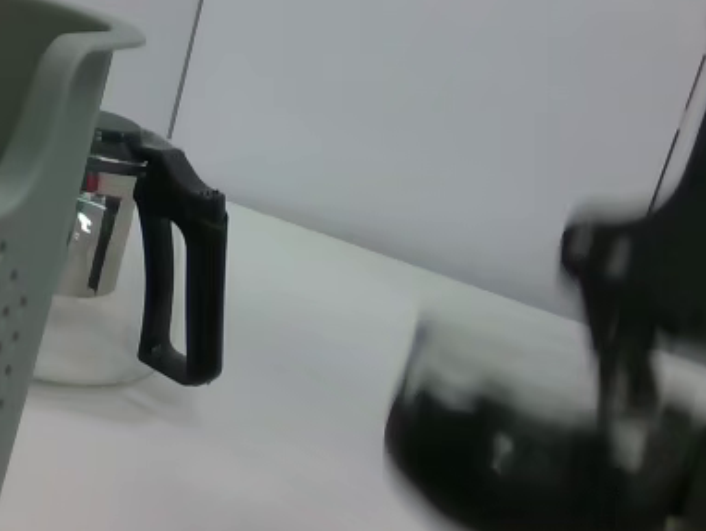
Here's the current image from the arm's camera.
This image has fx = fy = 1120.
Looking at the point at x=41, y=506 and the point at x=523, y=208, the one further back is the point at x=523, y=208.
Looking at the point at x=527, y=293 and the point at x=23, y=276, the one further back is the point at x=527, y=293.
Looking at the point at x=309, y=389 and the point at x=695, y=187, the one further back is the point at x=309, y=389.
The camera sees the point at x=13, y=350 at a depth of thirty centimetres.
Measured point to point, the point at x=523, y=208 and the point at x=41, y=506 are fifty-five centimetres apart.
